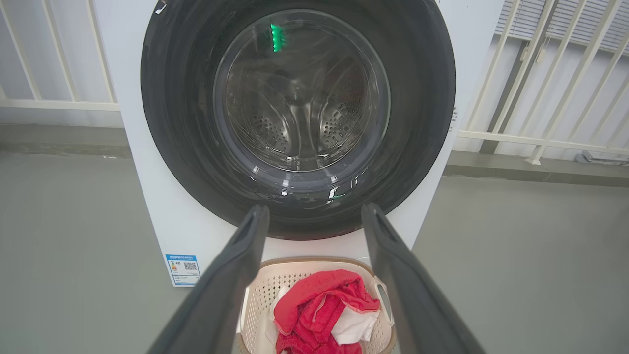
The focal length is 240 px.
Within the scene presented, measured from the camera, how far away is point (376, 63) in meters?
0.393

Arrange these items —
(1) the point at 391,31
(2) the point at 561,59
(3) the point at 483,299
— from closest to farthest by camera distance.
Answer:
(1) the point at 391,31 → (3) the point at 483,299 → (2) the point at 561,59

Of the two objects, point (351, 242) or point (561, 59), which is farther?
point (561, 59)

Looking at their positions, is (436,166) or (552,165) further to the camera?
(552,165)

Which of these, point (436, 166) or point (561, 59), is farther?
point (561, 59)

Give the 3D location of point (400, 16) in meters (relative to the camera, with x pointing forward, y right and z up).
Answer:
(0.339, 0.125, 0.251)

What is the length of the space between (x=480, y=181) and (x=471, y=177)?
0.075 meters

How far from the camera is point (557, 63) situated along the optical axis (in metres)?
1.165

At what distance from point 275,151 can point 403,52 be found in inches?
10.87

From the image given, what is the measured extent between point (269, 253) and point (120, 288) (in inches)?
14.42

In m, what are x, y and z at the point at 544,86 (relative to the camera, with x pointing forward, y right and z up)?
(1.222, 1.232, 0.549)

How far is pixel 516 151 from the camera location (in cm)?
144.6

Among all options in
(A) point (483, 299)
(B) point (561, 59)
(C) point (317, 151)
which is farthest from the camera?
(B) point (561, 59)

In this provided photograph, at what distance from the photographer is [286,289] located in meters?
0.573

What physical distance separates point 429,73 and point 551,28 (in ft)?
4.536

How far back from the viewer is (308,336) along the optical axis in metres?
0.492

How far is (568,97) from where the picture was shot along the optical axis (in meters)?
1.237

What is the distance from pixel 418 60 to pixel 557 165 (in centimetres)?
175.0

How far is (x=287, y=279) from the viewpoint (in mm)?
573

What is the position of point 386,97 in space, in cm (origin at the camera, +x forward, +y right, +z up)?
(42.0, 12.6, 16.2)

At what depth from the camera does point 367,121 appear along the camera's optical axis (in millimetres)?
453

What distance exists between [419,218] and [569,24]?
1.484 m

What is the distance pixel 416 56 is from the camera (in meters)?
0.365
